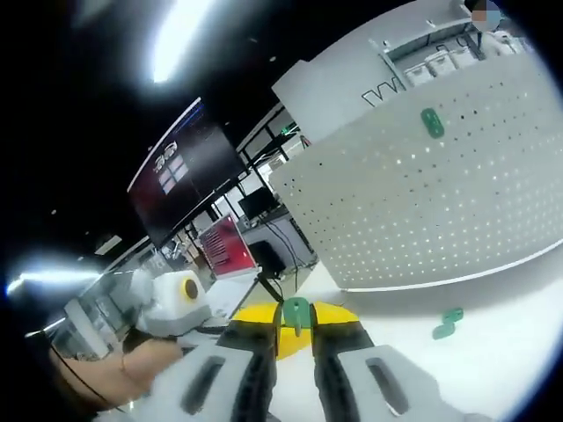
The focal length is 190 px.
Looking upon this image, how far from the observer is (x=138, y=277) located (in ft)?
0.436

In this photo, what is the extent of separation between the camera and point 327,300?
0.495 metres

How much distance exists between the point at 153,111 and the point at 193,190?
2169 mm

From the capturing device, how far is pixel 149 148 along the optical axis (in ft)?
6.856

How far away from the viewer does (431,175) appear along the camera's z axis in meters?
0.221

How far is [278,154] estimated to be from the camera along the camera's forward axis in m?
4.220

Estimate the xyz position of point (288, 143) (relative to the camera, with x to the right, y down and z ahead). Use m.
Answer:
(-0.084, -1.610, 3.923)

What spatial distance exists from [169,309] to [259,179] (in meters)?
5.052

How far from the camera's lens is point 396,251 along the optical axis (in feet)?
1.070

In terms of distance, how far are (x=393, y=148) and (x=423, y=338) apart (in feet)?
1.098

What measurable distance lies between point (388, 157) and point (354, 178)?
72mm

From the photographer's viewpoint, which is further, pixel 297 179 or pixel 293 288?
pixel 293 288

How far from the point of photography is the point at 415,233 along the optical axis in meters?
0.282

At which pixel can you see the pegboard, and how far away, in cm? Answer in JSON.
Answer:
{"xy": [440, 192], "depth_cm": 22.3}

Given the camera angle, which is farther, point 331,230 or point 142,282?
point 331,230

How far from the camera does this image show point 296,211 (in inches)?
16.79

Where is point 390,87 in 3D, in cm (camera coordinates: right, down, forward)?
(132.2, -175.1, 182.2)

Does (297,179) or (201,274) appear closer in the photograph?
(297,179)
